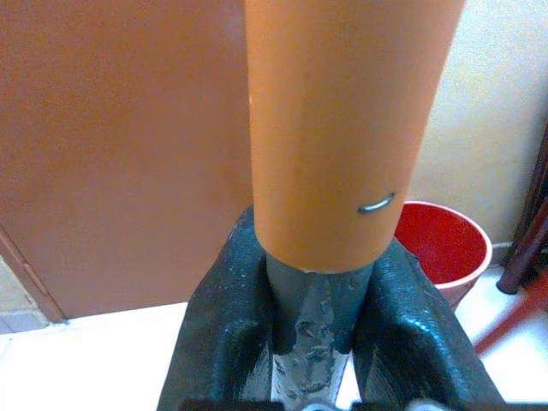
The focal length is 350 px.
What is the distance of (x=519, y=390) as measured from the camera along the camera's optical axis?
75.9 cm

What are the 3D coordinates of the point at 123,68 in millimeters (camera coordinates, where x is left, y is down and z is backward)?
(275, -239, -601)

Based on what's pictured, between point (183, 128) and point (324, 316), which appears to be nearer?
point (324, 316)

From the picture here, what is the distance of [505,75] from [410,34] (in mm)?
837

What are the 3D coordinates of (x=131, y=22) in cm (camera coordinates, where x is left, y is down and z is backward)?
(24.5, -29.8, -56.2)

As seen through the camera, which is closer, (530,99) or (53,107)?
(53,107)

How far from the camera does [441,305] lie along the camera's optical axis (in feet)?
0.20

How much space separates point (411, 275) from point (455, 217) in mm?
858

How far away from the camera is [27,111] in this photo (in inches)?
24.41

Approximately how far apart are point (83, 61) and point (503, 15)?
2.466 ft

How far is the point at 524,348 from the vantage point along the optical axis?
842 mm

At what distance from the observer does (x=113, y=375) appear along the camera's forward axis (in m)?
0.81

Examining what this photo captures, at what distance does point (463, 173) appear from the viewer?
847 mm

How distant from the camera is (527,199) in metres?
0.89

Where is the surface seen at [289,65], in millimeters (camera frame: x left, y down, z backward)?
(-1, -19, -48)

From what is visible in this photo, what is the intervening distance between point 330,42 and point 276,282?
4.1 cm

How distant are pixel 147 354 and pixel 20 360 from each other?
1.040ft

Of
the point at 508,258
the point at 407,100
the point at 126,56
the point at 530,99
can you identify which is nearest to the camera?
the point at 407,100

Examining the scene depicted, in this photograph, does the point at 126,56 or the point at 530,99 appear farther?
the point at 530,99

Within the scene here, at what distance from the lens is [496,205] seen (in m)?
0.93

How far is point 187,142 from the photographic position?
0.70 meters

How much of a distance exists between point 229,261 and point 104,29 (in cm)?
64.3

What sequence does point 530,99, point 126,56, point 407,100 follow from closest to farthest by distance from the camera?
point 407,100 < point 126,56 < point 530,99
